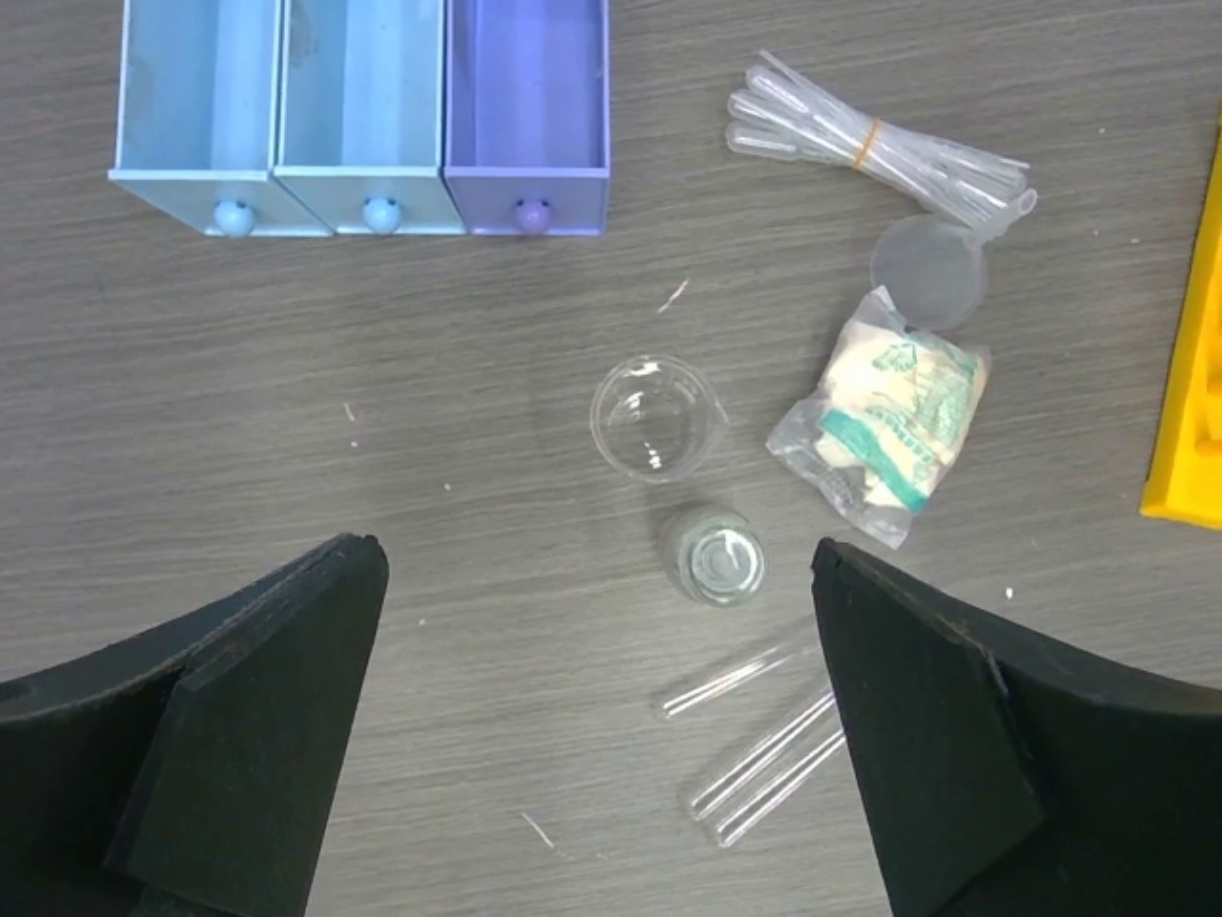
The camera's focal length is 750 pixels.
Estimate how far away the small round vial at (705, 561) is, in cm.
31.7
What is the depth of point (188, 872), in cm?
8.1
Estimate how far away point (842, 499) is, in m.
0.386
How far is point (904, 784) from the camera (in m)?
0.106
